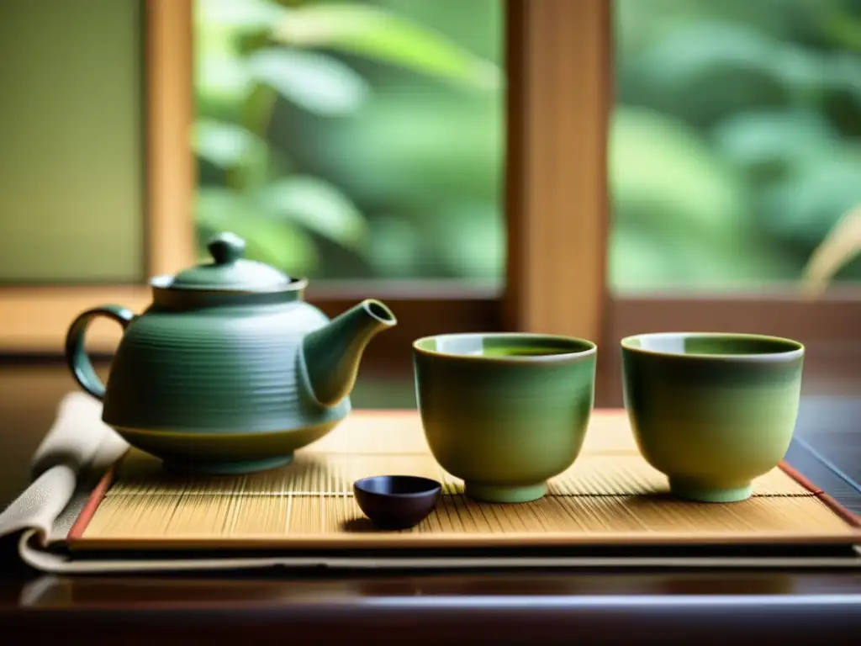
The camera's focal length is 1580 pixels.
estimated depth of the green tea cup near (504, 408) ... 734 millimeters
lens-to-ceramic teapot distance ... 787 millimeters
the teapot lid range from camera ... 828 millimeters
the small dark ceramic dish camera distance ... 707 millimeters
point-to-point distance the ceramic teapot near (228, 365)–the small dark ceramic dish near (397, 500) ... 131 millimeters
